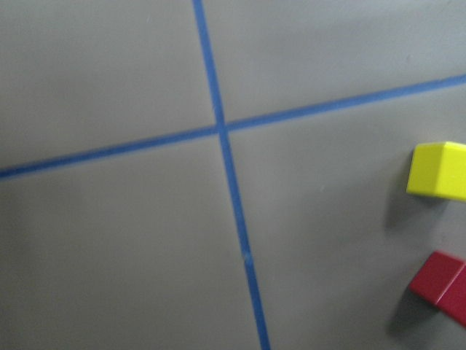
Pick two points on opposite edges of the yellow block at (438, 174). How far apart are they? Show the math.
True size ≈ 4.9 cm
Edge pixels: (436, 196), (443, 142)
Size in pixels = √((443 - 436)² + (196 - 142)²) = 54 px
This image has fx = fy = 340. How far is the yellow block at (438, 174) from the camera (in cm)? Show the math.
Depth = focal length · true size / size in pixels = 340 · 4.9 / 54 = 30.9 cm
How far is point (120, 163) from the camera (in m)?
0.344
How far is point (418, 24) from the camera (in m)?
0.352
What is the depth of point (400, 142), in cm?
35.4
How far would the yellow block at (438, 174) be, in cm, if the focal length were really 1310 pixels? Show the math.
Depth = focal length · true size / size in pixels = 1310 · 4.9 / 54 = 118.9 cm
